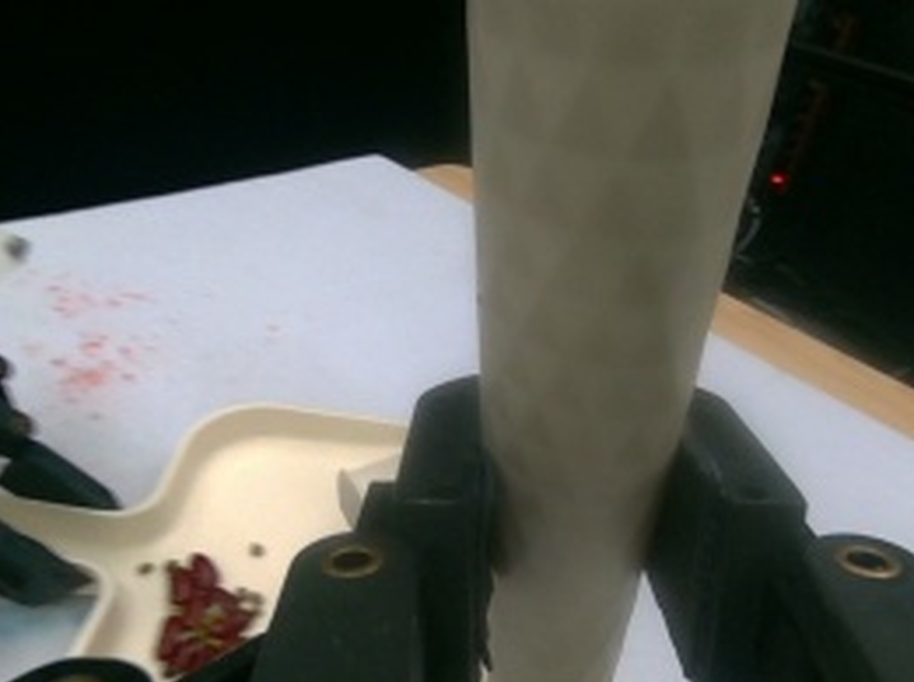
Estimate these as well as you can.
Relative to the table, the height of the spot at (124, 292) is 0.0 cm.
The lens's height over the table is 23.7 cm.
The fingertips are 16.5 cm off the table.
